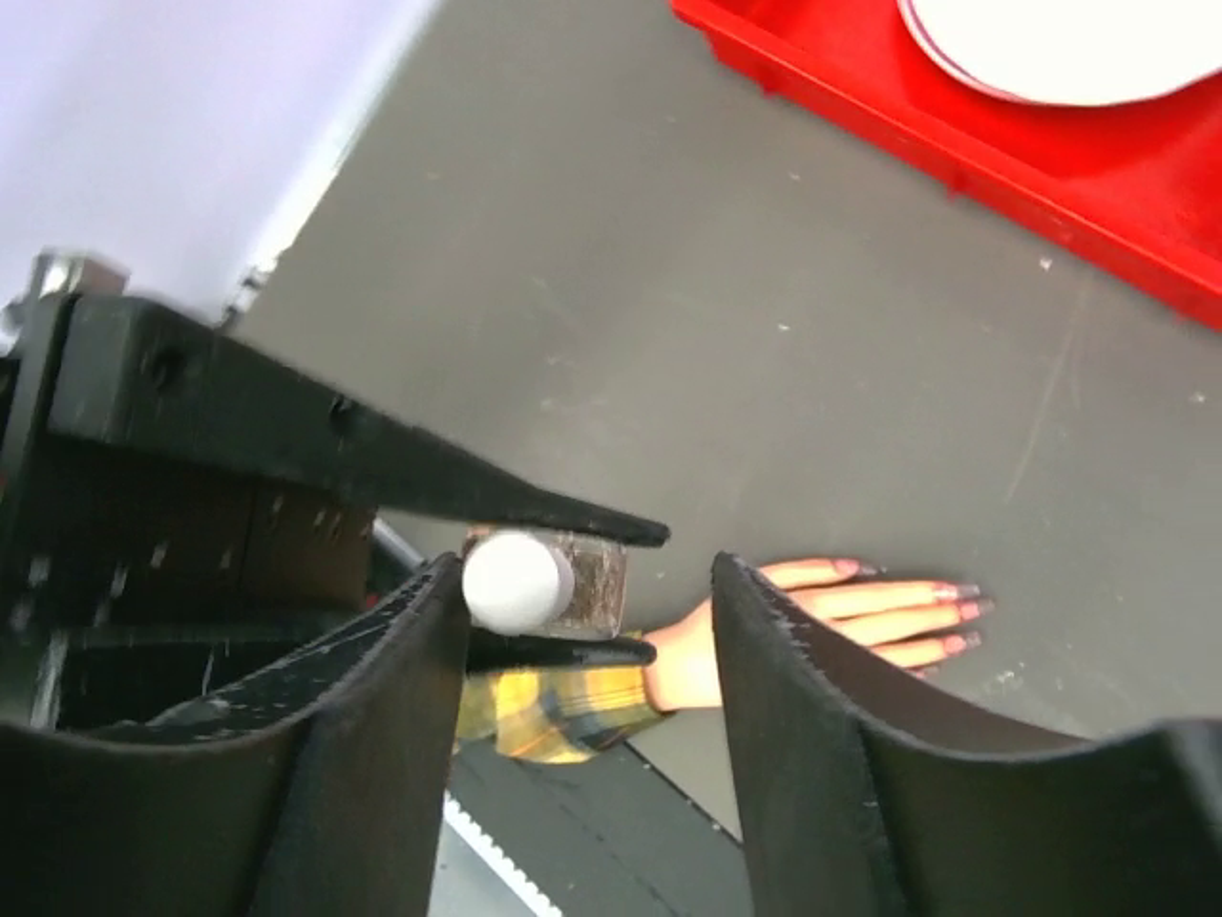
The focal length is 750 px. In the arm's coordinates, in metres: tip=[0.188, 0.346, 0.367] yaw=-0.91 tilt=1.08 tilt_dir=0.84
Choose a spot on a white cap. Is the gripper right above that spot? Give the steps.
White cap: pixel (516, 577)
Where the gripper would land: (592, 566)
Error right in the image ≈ -0.002 m
Error up in the image ≈ -0.004 m
Image right, in the arm's axes = (cos(yaw), sin(yaw)) = (cos(-0.91), sin(-0.91)) = (0.614, -0.790)
Image up, in the arm's axes = (-sin(yaw), cos(yaw)) = (0.790, 0.614)
Move = error right * image right + error up * image up = -0.002 * (0.614, -0.790) + (-0.004) * (0.790, 0.614) = (-0.004, -0.001) m
Goal = tip + move = (0.188, 0.346) + (-0.004, -0.001) = (0.184, 0.345) m
Length of the move = sqrt((-0.004)^2 + (-0.001)^2) = 0.004 m
Lined up (within 0.02 m)? 0.004 < 0.02, so yes
